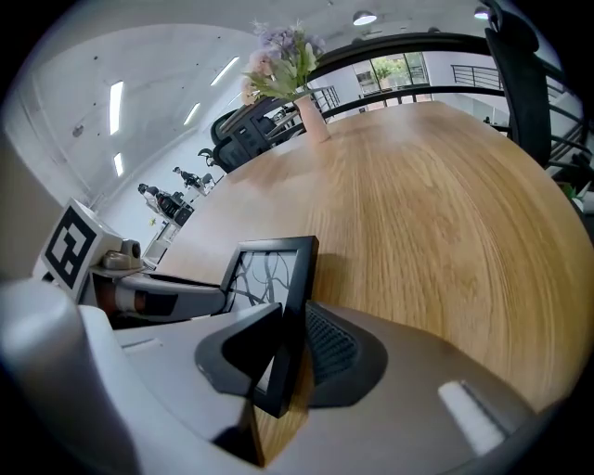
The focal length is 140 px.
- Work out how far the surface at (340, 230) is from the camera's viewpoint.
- 150 millimeters
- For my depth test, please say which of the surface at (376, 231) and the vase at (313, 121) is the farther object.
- The vase at (313, 121)
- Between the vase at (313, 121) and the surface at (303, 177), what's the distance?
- 198 millimeters
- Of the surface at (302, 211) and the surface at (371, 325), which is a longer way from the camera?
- The surface at (302, 211)
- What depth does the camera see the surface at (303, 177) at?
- 264 millimeters
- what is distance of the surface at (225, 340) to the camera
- 50 millimeters
